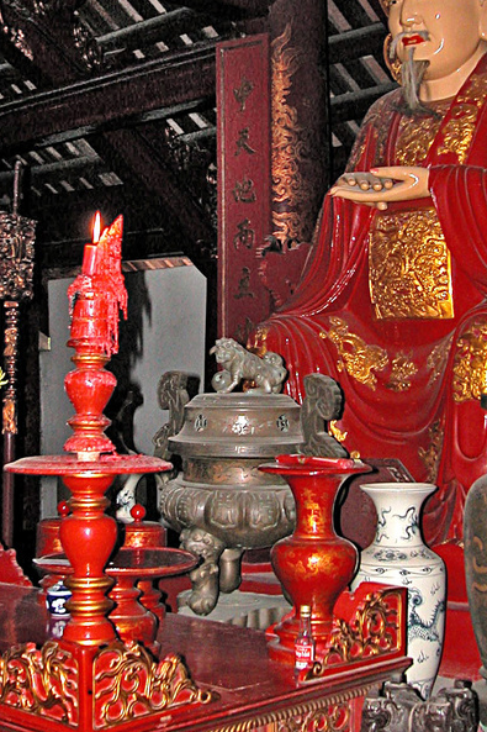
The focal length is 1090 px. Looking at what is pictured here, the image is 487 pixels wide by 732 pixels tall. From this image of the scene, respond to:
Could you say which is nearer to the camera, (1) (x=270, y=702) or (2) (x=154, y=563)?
(1) (x=270, y=702)

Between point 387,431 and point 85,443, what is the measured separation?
5.83 feet

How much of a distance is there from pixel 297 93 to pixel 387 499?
2208 mm

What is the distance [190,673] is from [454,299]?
1.81 meters

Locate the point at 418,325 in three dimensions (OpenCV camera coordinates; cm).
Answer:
(55, -13, 340)

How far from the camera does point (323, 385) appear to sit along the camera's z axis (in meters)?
2.92

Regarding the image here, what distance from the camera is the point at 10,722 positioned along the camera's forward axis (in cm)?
157

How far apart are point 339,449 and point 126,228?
569cm

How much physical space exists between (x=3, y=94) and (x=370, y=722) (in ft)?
23.6

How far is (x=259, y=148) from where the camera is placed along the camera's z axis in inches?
163

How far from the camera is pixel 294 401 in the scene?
2840 millimetres

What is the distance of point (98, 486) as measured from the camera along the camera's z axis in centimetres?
161

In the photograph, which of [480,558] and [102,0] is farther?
[102,0]

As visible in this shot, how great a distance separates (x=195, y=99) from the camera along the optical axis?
448cm

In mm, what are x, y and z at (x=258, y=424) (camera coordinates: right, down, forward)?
(37, 144, 2722)

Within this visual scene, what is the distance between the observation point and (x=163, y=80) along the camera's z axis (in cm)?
454

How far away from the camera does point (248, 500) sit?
2671mm

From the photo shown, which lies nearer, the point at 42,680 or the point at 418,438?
the point at 42,680

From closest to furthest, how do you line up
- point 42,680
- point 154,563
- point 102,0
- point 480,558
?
point 42,680
point 154,563
point 480,558
point 102,0

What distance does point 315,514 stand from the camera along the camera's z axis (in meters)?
1.97

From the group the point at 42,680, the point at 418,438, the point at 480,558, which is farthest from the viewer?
the point at 418,438

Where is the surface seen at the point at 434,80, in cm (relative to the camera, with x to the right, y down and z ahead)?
(64, -96, 364)

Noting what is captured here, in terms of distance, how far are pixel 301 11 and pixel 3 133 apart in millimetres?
1859
